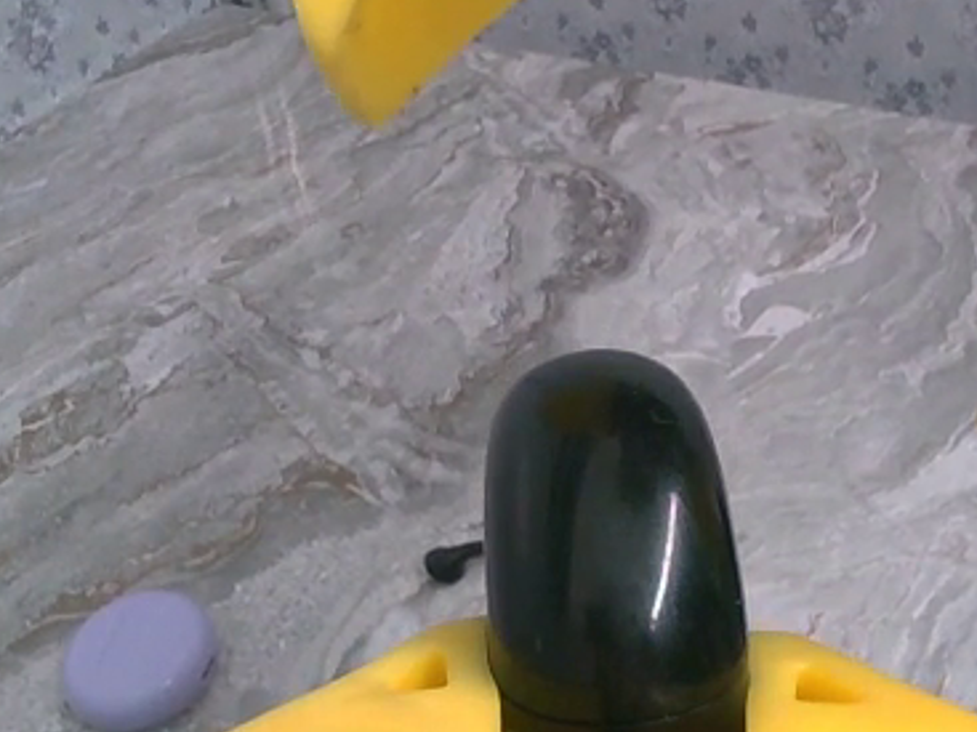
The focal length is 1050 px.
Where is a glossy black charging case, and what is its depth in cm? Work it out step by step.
Position in the image: (616, 573)
Opposite edges: (489, 628), (744, 617)
Apparent span = √((744 − 489)² + (628 − 617)²) = 255 px
Physical span ≈ 1.9 cm
Distance = focal length × physical span / apparent span = 1050 × 1.9 / 255 = 7.8 cm
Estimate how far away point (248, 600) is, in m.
0.384
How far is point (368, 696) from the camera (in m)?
0.078
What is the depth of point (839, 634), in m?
0.370
